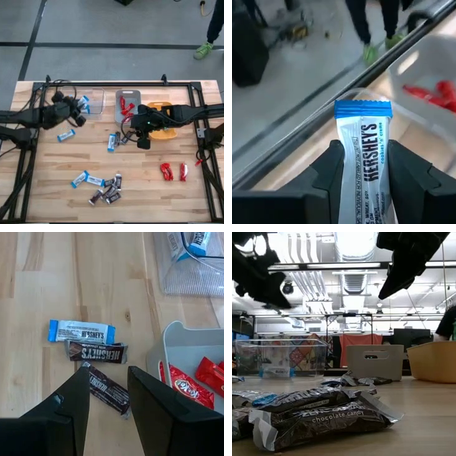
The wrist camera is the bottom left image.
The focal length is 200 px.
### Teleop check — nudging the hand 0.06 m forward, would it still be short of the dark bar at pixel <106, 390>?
yes

